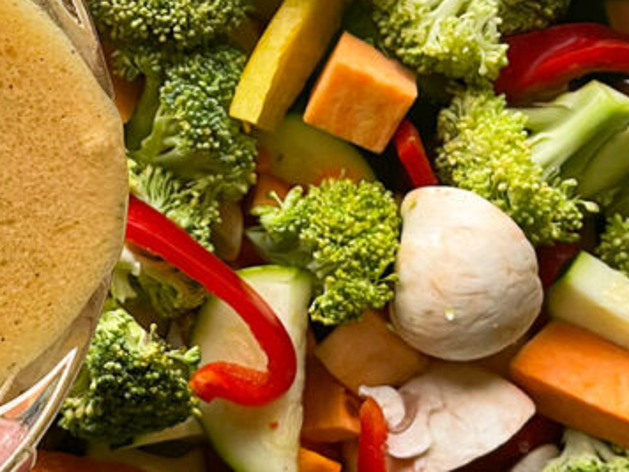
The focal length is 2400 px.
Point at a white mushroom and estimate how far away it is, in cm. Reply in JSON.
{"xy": [463, 274], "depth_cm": 56.7}
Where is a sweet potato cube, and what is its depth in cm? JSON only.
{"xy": [359, 94], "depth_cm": 58.1}
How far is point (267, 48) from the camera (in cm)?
58.8
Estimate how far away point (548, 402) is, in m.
0.593
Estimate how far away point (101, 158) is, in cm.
48.9
